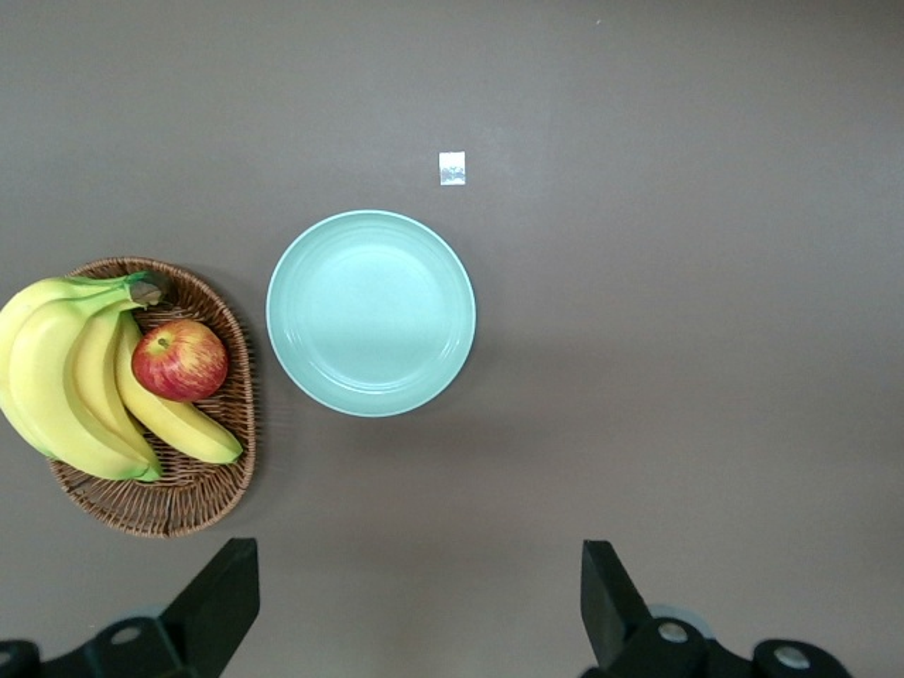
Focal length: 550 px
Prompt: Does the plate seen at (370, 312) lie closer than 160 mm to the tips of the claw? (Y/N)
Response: N

